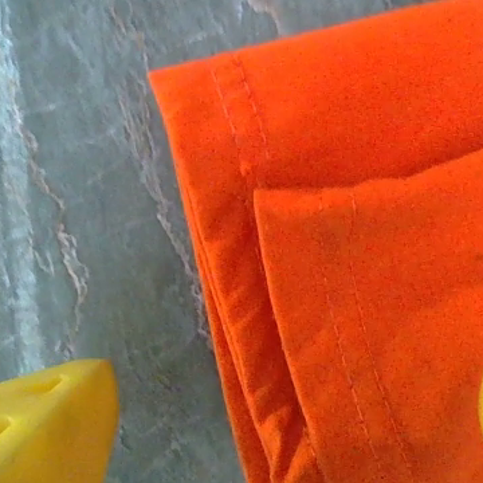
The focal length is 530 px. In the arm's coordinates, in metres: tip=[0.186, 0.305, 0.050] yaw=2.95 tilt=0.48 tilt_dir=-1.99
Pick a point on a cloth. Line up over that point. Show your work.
Cloth: at (432, 189)
Where the gripper would land: (287, 350)
Gap right in the image ≈ 0.033 m
Gap up in the image ≈ 0.034 m
Image right, in the arm's axes = (cos(yaw), sin(yaw)) = (cos(2.95), sin(2.95)) = (-0.982, 0.190)
Image up, in the arm's axes = (-sin(yaw), cos(yaw)) = (-0.190, -0.982)
Move = gap right · image right + gap up · image up = 0.033 · (-0.982, 0.190) + 0.034 · (-0.190, -0.982) = (-0.039, -0.027) m
Target = tip + move = (0.186, 0.305) + (-0.039, -0.027) = (0.147, 0.278) m
Distance to move = √((-0.039)² + (-0.027)²) = 0.047 m
Lined up to begin with (within 0.02 m)? 0.047 ≥ 0.02, so no
